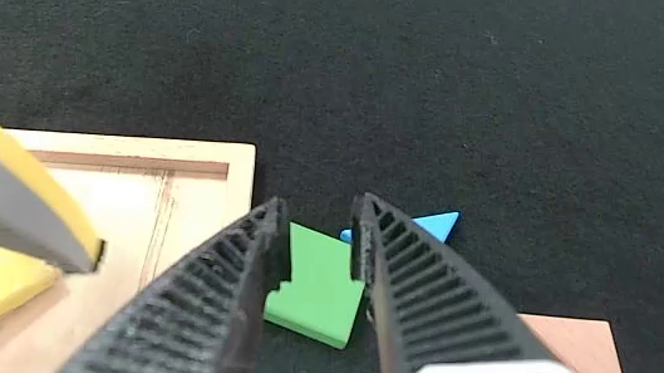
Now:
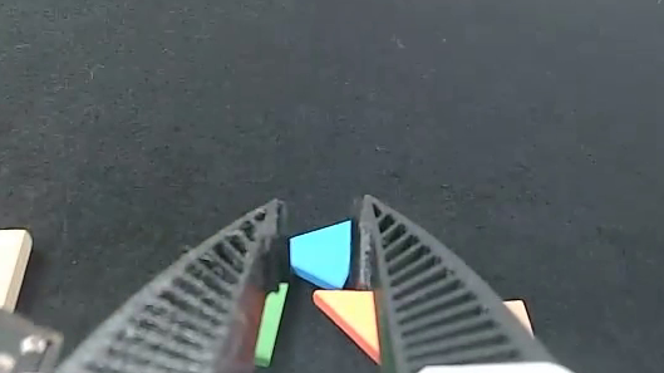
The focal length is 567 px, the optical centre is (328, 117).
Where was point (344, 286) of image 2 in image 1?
hidden
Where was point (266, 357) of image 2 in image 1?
[342, 338]
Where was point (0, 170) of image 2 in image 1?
[98, 121]
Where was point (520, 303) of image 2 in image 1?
[605, 324]
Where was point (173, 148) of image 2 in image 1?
[262, 120]
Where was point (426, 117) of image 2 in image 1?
[516, 119]
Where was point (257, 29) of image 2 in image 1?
[350, 10]
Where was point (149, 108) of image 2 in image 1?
[241, 78]
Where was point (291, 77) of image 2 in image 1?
[381, 62]
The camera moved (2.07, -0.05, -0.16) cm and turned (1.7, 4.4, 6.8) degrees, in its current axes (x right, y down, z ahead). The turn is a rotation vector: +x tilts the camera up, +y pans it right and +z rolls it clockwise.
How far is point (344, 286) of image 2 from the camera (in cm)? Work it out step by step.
Match in image 1: hidden, so can't triangulate
Depth by eye: about 21.0 cm
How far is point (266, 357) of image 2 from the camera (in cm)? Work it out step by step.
Match in image 1: (342, 338)
Lens distortion: small
Corrected for the turn = (342, 338) rotated by (-1.7, -4.4, -6.8) degrees = (326, 357)
Parallax in x = 326 - 266 = 60 px
Pixels from centre = 326 - 328 = -2 px
Depth = (focal length * move right - pixels from centre * move ahead) / parallax = (567 * 2.07 - (-2) * (-0.16)) / 60 = (1173.69 - 0.32) / 60 = 1173.37 / 60 = 19.6 cm
